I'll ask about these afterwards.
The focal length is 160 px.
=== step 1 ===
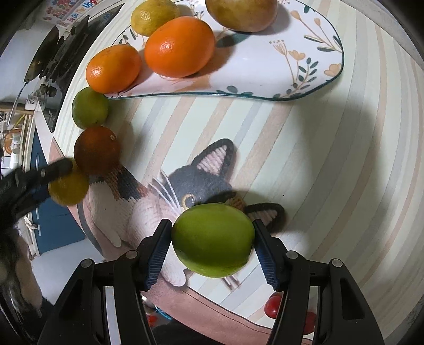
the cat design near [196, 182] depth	14.1 centimetres
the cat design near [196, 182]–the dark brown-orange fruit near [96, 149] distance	10.6 centimetres
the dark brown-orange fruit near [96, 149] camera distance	13.2 centimetres
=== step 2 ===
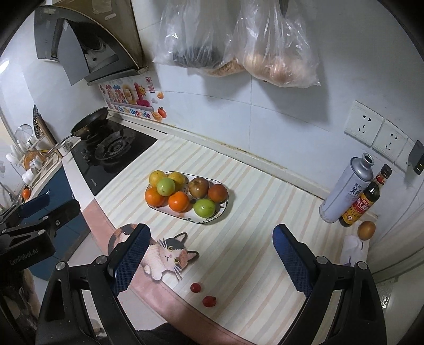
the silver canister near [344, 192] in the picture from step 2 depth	30.6 centimetres
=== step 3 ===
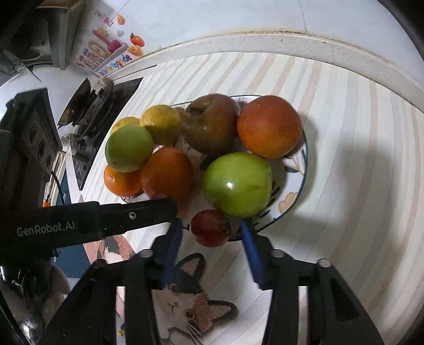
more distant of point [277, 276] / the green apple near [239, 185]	the green apple near [239, 185]
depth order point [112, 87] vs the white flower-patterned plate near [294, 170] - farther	point [112, 87]
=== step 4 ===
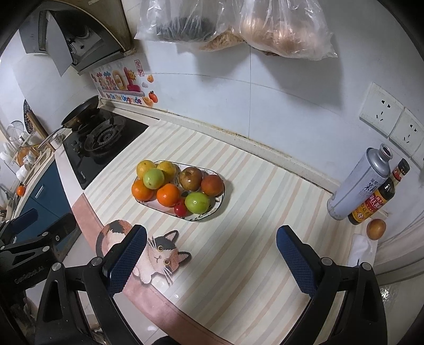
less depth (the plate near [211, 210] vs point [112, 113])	the plate near [211, 210]
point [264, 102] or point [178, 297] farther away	point [264, 102]
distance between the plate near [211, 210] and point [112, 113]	89.1 centimetres
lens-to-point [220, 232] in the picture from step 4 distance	38.0 centimetres
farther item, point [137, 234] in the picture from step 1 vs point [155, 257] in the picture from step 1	point [137, 234] in the picture from step 1
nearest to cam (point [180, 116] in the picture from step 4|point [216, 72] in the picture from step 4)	point [216, 72] in the picture from step 4
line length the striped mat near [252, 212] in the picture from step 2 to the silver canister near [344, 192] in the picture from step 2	27.2 centimetres
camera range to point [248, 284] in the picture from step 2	33.7 centimetres
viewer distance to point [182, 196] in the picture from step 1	14.5 centimetres
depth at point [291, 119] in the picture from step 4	34.1 centimetres
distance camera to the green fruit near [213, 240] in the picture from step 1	8.9 centimetres
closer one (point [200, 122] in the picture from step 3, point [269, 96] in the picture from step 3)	point [269, 96] in the picture from step 3
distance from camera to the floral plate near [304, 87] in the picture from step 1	8.6 centimetres
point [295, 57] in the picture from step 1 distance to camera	9.8 centimetres
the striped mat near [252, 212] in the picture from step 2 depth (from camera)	46.5 centimetres
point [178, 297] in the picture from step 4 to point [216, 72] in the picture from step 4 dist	55.7 centimetres
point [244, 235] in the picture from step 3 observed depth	10.3 centimetres
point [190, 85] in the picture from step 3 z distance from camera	26.9 centimetres
